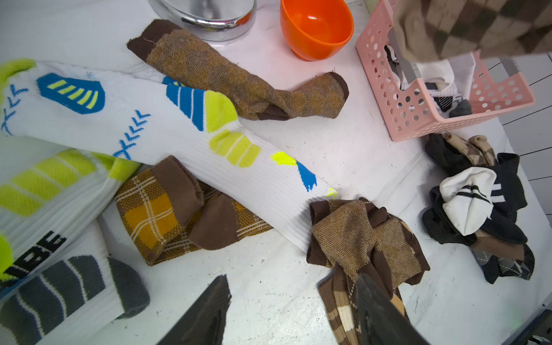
(1) From the jaws, how far left or right is the orange bowl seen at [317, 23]? Tell me briefly.
Solution: Looks like 2.0 inches to the right.
(2) If I want the fingers aimed exactly at the white printed sock seen at [110, 113], how do I shift them without going forward? Tell me briefly.
Solution: Roughly 6.5 inches to the left and 2.1 inches up.
(3) How far laterally do the gripper fingers have to travel to be aligned with the brown sock seen at [167, 46]? Answer in a sentence.
Solution: I'd say 4.9 inches to the left.
(4) How far does the TCP still need to travel forward to reach the level of the white printed sock seen at [110, 113]? Tell me briefly.
Solution: 4.9 inches more.
(5) For the gripper to line up with the orange bowl, what vertical move in the gripper frame is needed? Answer in a sentence.
Solution: Shift 5.8 inches up to line up.
